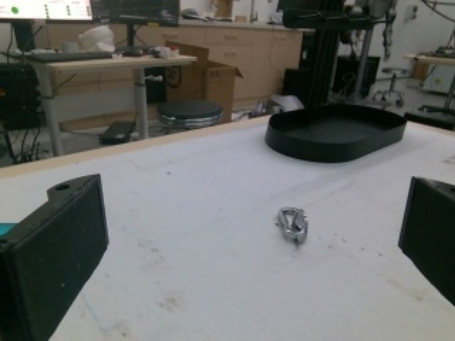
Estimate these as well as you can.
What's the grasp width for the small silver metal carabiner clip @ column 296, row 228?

It measures about 23 mm.

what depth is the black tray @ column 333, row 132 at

It's about 551 mm away.

